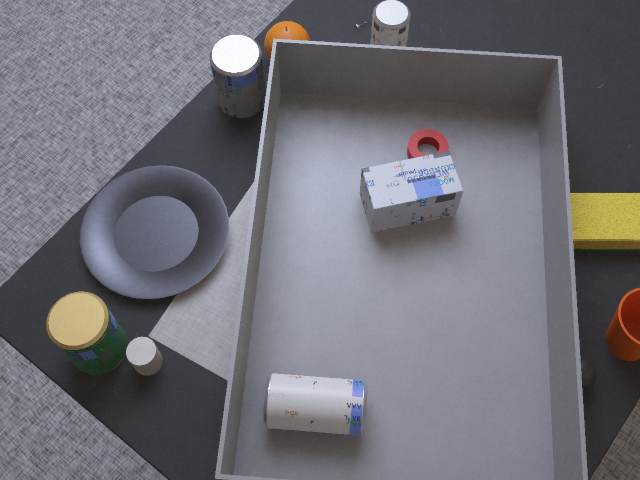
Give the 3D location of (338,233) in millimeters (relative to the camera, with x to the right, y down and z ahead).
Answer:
(26, -9, 1124)

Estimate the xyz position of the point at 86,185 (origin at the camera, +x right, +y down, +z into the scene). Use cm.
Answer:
(-61.7, -14.4, 212.6)

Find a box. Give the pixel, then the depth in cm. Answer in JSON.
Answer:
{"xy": [410, 191], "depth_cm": 107.1}

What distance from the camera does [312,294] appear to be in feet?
3.56

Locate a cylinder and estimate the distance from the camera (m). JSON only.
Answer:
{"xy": [144, 356], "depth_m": 1.003}

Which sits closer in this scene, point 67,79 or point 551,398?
point 551,398

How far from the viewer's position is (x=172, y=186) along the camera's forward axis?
3.773 feet

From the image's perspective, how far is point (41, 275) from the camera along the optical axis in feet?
3.61

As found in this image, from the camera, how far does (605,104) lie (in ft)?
4.00

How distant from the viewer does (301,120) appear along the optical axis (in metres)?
1.21

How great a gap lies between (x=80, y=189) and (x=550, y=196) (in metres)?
1.40

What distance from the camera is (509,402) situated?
40.13 inches

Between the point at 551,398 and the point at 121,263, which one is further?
the point at 121,263

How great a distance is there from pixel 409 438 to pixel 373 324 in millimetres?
155

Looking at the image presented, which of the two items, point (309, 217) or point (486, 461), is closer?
point (486, 461)

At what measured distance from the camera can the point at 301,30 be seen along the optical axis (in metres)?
1.21

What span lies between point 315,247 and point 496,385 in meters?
0.30

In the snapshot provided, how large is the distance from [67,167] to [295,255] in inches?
48.87

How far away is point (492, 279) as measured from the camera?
1.09 metres
